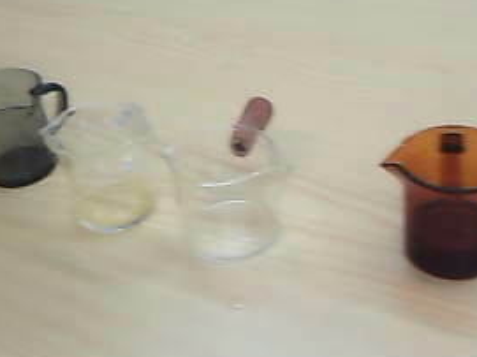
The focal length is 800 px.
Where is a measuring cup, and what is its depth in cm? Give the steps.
Location: (101, 141)
Opposite edges: (69, 180), (150, 148)
Apparent size = √((150 − 69)² + (180 − 148)²) = 87 px
Real size ≈ 5.8 cm
Depth = focal length × real size ÷ apparent size = 800 × 5.8 ÷ 87 = 53.3 cm
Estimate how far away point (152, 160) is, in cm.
54.0
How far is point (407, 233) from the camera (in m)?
0.426
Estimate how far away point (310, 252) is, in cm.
44.8
